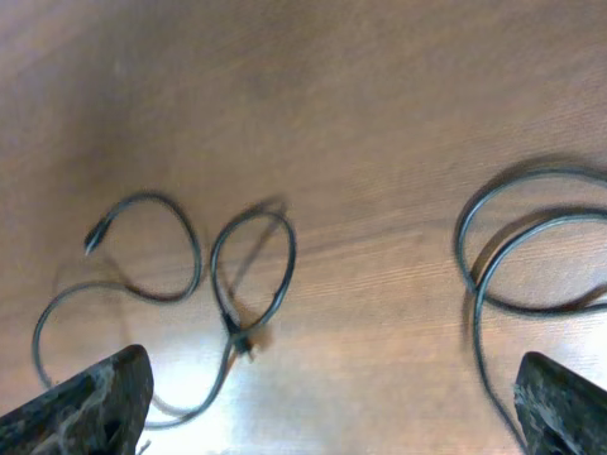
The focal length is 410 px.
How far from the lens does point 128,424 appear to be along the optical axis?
0.087m

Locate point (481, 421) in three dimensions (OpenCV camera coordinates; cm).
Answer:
(14.2, 15.5, 31.6)

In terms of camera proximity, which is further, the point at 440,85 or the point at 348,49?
the point at 348,49

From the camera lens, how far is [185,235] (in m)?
0.411

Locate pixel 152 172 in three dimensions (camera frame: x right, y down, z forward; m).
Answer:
(-0.147, -0.054, 0.415)

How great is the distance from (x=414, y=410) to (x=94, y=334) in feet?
1.220

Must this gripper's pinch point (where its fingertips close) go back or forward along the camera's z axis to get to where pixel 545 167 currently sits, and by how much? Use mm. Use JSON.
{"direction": "forward", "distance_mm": 170}

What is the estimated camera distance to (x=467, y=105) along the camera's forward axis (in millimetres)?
279

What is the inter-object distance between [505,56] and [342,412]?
0.319m

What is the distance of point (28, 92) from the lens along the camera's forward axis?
0.472 metres

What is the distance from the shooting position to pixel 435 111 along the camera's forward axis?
290 millimetres

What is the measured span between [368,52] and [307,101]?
0.061m

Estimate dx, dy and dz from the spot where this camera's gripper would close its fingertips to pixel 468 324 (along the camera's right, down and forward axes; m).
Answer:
(0.119, 0.040, 0.212)

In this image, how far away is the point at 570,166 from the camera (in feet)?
0.847

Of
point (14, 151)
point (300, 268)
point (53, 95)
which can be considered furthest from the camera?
point (14, 151)

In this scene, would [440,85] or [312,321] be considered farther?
[312,321]

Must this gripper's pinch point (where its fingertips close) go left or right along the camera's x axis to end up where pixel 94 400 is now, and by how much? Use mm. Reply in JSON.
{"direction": "left", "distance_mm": 45}

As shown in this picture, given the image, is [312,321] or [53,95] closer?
[312,321]

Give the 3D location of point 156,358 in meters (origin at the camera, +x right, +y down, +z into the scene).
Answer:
(-0.159, 0.142, 0.460)

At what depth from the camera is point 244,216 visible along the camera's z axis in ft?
1.236

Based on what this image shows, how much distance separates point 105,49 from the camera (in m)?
0.413

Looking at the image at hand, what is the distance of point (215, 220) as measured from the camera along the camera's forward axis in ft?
1.286

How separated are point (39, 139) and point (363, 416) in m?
0.450

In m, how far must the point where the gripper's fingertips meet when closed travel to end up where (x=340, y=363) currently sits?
0.281

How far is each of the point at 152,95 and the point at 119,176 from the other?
9.3cm

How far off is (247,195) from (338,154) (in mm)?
94

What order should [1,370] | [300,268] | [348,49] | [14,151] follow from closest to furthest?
[348,49] < [300,268] < [14,151] < [1,370]
